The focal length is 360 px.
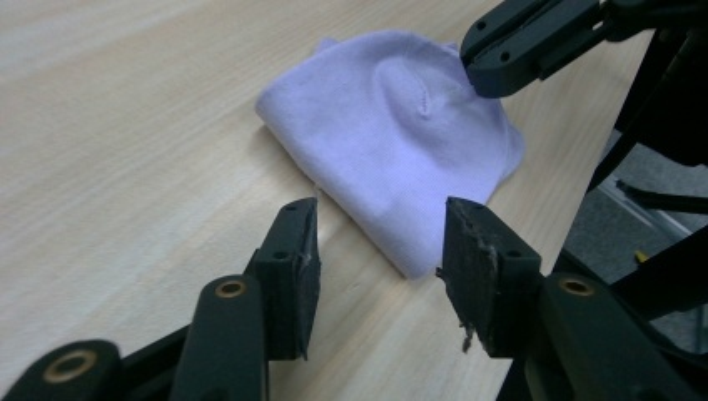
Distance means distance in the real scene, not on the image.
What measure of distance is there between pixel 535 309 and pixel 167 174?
0.376 feet

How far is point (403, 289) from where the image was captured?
0.417 feet

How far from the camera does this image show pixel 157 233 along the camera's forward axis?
0.112m

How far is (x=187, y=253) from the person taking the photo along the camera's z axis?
0.366 feet

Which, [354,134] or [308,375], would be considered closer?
[308,375]

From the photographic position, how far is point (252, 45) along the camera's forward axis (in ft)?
0.531

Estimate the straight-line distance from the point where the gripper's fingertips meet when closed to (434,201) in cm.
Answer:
2.5

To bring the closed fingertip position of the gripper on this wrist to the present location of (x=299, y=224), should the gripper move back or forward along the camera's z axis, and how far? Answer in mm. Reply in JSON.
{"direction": "back", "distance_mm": 30}

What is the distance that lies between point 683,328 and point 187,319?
52.06 inches

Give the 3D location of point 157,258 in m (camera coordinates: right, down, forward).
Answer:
(-0.059, 0.018, 0.108)

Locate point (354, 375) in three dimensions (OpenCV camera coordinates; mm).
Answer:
(1, 53, 109)

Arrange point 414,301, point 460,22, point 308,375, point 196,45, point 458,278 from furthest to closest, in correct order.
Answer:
1. point 460,22
2. point 196,45
3. point 414,301
4. point 308,375
5. point 458,278

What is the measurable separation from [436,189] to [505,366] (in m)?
0.066

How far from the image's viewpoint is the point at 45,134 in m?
0.116

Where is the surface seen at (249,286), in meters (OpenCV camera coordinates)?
(-0.019, 0.016, 0.066)

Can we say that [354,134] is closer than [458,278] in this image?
No

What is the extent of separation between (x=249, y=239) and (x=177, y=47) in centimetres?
9.1

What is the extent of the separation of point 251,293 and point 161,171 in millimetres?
78

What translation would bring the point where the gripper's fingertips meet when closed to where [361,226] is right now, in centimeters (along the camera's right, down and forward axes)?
(-0.8, 0.3, 1.3)

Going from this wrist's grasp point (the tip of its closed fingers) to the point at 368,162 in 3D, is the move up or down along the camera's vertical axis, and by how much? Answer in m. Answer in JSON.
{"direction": "up", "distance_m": 0.020}

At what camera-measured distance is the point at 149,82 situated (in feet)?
0.449

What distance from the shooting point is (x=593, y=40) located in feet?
0.364

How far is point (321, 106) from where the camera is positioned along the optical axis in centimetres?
12.5

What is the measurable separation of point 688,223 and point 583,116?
1.248 m

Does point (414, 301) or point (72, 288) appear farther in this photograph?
point (414, 301)

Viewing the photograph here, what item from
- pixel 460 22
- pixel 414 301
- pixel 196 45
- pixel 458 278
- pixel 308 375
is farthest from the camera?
pixel 460 22

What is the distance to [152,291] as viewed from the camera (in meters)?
0.104
